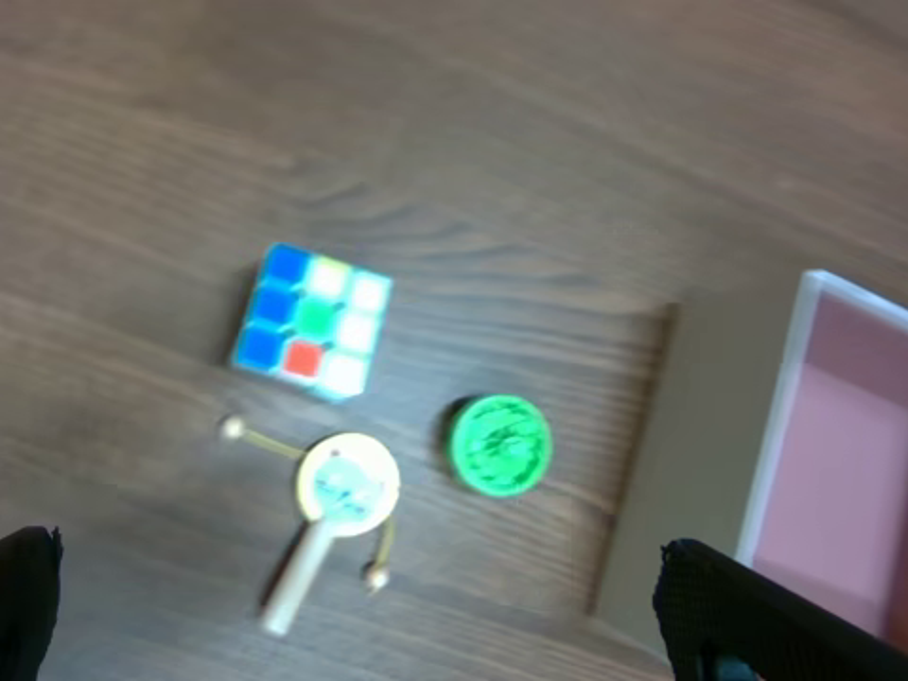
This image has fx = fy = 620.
Input: Does moving the coloured puzzle cube at pixel (318, 301) a short way to the right in the image take it farther from the green round disc?
Output: No.
Input: If I'm facing the camera, should I look to my right or left of the coloured puzzle cube at pixel (318, 301) to find the green round disc?
Output: Left.
